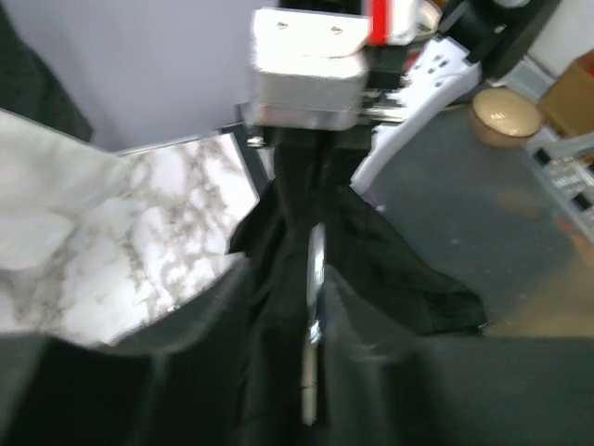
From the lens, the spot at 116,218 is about 56 centimetres away.
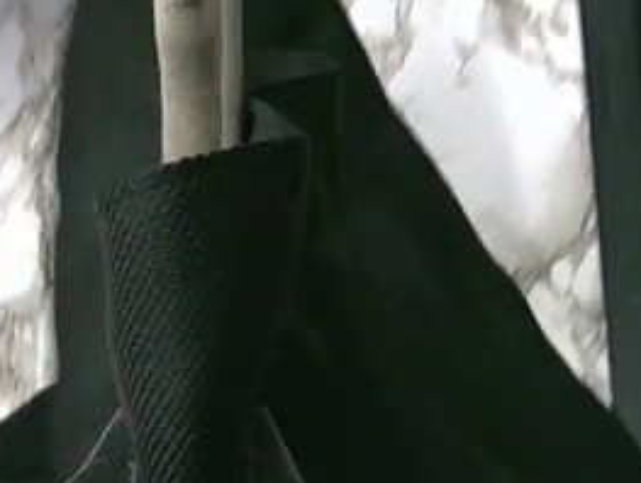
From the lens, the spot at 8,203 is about 59 centimetres away.
